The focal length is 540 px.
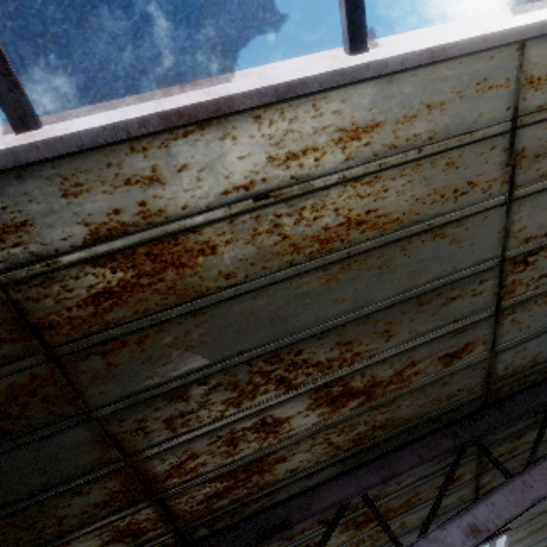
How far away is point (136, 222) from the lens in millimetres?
2665

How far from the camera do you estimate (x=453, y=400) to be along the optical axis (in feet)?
14.1

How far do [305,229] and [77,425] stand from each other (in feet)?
5.51

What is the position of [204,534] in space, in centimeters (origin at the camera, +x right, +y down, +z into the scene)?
(-52, 202, 417)

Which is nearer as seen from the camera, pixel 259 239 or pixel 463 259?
pixel 259 239

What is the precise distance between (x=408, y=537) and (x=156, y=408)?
3.65 m

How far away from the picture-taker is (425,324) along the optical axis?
3670 millimetres

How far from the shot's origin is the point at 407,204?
306 centimetres

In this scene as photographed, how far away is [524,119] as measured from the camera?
299 centimetres

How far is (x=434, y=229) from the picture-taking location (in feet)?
10.6

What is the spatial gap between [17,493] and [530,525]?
6.29 meters

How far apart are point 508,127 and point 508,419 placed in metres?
2.63

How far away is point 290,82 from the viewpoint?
8.11 feet

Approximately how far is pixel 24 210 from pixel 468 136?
218 cm

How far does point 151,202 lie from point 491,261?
87.7 inches

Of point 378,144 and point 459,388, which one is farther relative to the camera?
point 459,388

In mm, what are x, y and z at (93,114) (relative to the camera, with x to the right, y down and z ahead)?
(-702, -637, 2475)

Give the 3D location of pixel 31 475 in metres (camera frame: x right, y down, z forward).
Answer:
(-1.34, 1.16, 3.30)

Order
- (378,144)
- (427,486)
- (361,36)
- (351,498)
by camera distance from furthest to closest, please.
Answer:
(427,486) > (351,498) > (378,144) > (361,36)

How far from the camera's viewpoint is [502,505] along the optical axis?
12.5 ft

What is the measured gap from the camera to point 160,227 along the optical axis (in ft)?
8.90

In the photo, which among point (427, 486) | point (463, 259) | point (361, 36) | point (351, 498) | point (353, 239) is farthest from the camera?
point (427, 486)
